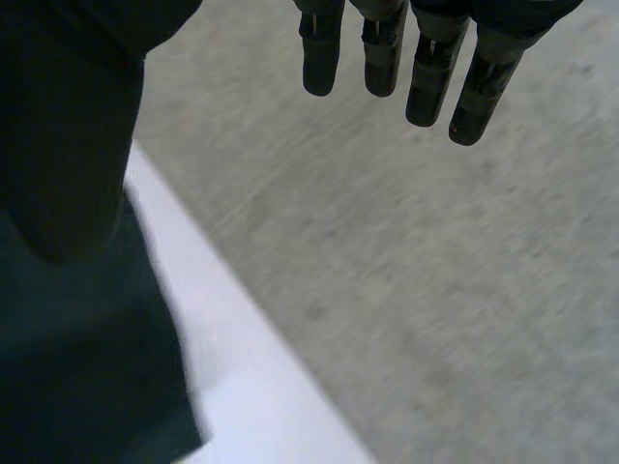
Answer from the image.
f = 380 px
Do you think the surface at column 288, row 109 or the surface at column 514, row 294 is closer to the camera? The surface at column 514, row 294.
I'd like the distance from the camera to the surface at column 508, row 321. 524 millimetres.
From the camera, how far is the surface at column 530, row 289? 518 millimetres.
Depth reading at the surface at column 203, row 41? 640 millimetres.
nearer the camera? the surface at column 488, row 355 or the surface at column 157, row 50 The surface at column 488, row 355.
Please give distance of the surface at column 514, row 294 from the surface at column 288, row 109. 428 millimetres.
